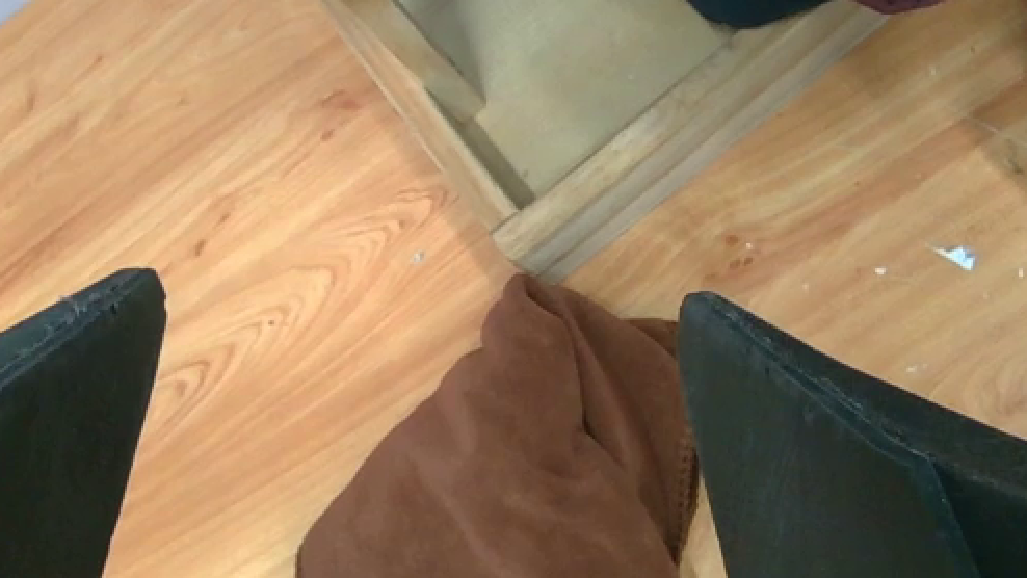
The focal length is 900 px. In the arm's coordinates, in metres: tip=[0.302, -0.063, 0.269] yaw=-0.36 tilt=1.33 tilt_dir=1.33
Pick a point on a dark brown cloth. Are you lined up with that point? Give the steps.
Dark brown cloth: pixel (522, 510)
Going straight down, the gripper lands at: (697, 476)
Gap right in the image ~ -0.053 m
Gap up in the image ~ -0.017 m
Image right, in the arm's axes = (cos(yaw), sin(yaw)) = (cos(-0.36), sin(-0.36)) = (0.936, -0.352)
Image up, in the arm's axes = (-sin(yaw), cos(yaw)) = (0.352, 0.936)
Move = gap right * image right + gap up * image up = -0.053 * (0.936, -0.352) + (-0.017) * (0.352, 0.936) = (-0.056, 0.003) m
Goal = tip + move = (0.302, -0.063) + (-0.056, 0.003) = (0.246, -0.060) m
Length of the move = sqrt((-0.056)**2 + 0.003**2) = 0.056 m
Lined up (within 0.02 m)? 0.056 >= 0.02, so no
